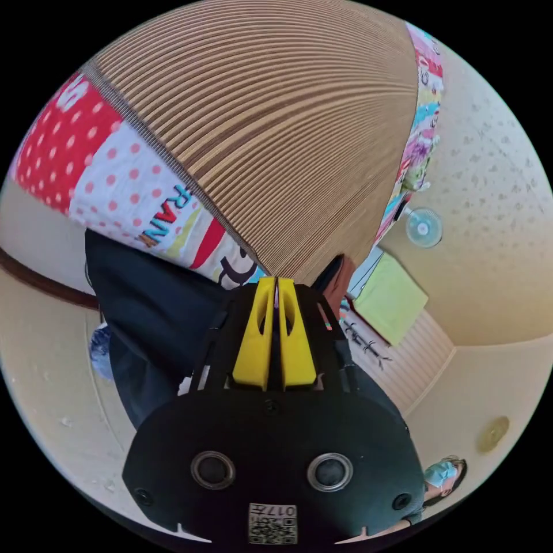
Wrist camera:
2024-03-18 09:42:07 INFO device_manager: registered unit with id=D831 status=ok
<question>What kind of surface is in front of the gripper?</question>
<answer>It is a tan, finely striped surface, like a bed mat, edged with colorful printed fabric.</answer>
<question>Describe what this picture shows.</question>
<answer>A fisheye view shows a black gripper with yellow fingers in front of a tan striped surface with colorful printed fabric along its edges, with pale walls and a person wearing a face mask near the lower right edge.</answer>
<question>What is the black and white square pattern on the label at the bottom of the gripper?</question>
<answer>A QR code</answer>
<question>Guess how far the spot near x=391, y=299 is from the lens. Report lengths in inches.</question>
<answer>That's 70.6 inches.</answer>
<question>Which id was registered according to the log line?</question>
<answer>The registered id is D831.</answer>
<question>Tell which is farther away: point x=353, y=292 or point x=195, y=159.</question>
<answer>It would be point x=353, y=292.</answer>
